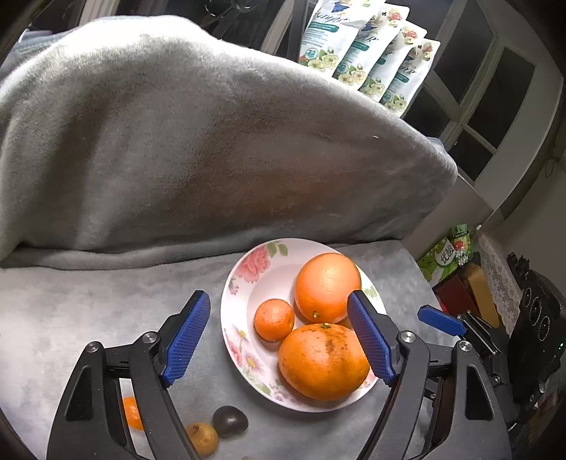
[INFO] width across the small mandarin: 3.4 centimetres
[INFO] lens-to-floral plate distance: 18.5 centimetres
